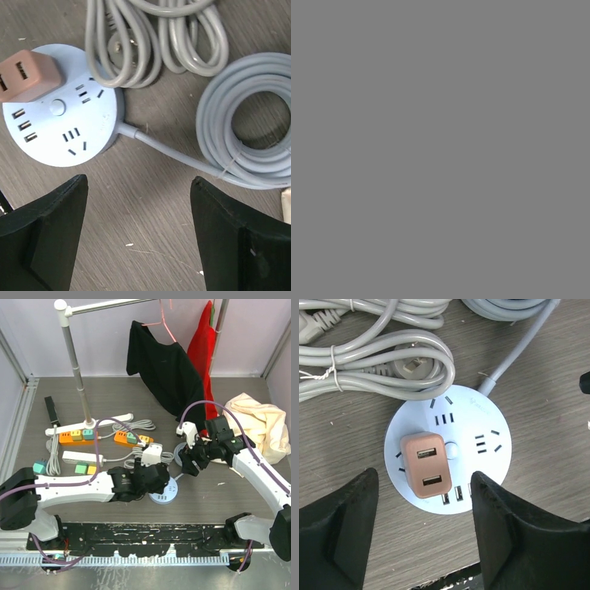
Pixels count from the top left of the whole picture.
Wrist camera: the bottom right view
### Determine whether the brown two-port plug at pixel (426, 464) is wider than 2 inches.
No.

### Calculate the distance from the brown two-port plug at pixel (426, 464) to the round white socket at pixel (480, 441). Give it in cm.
7.0 centimetres.

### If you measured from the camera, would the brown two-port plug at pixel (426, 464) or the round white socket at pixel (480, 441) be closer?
The brown two-port plug.

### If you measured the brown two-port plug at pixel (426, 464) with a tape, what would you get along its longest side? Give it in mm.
41 millimetres.

